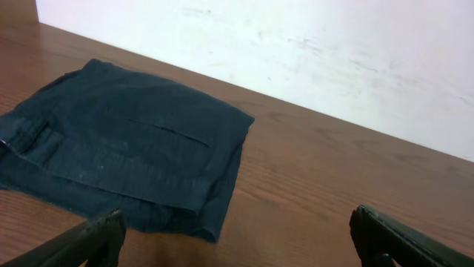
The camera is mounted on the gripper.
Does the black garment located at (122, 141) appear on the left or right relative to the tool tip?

Left

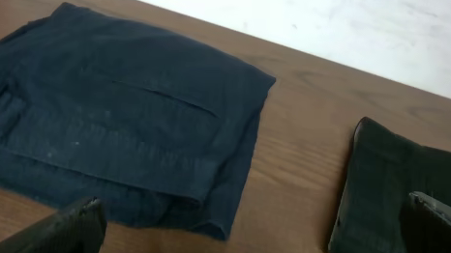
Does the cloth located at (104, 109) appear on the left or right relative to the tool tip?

Left

